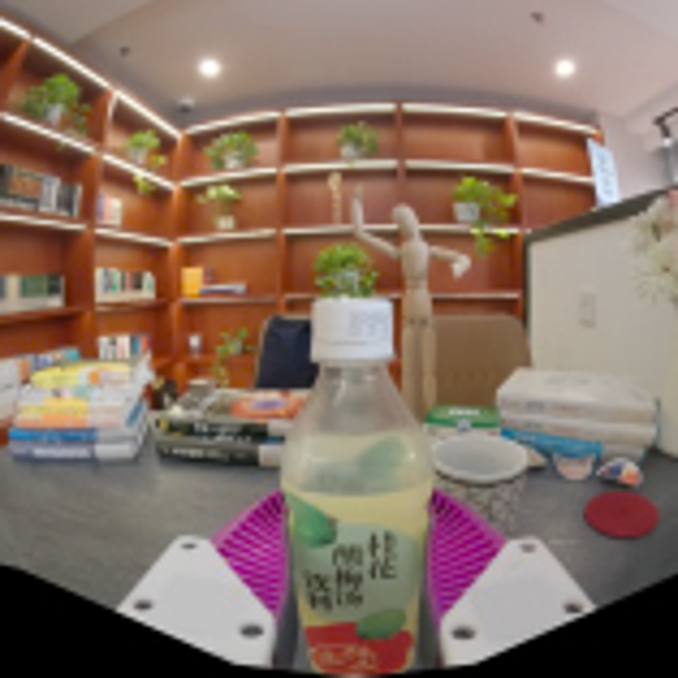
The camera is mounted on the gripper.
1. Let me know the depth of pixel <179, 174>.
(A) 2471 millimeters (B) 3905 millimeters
(A)
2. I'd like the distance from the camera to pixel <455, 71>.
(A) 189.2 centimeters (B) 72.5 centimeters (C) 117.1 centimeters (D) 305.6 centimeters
(A)
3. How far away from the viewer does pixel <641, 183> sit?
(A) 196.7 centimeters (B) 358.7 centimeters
(A)
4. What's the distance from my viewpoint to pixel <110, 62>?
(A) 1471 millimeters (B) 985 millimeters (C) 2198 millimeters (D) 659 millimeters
(A)
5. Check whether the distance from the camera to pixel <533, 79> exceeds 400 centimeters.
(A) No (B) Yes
(A)
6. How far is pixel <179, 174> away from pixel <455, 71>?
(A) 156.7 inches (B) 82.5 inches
(B)
